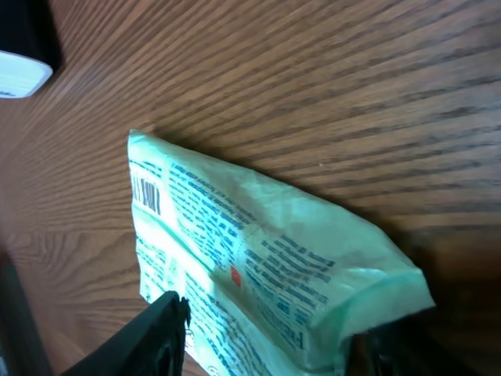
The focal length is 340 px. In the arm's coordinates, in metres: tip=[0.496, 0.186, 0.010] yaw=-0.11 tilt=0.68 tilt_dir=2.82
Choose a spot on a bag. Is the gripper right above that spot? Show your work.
Bag: pixel (292, 276)
Where the gripper would land: (283, 310)
Offset right in the image ~ 0.008 m
Offset up in the image ~ 0.017 m
Image right, in the arm's axes = (cos(yaw), sin(yaw)) = (cos(-0.11), sin(-0.11)) = (0.994, -0.110)
Image up, in the arm's axes = (-sin(yaw), cos(yaw)) = (0.110, 0.994)
Move = offset right * image right + offset up * image up = 0.008 * (0.994, -0.110) + 0.017 * (0.110, 0.994) = (0.010, 0.016) m
Target = tip + move = (0.496, 0.186) + (0.010, 0.016) = (0.506, 0.202) m
Distance to move = sqrt(0.010**2 + 0.016**2) = 0.019 m
Lined up (within 0.02 m)? 0.019 < 0.02, so yes
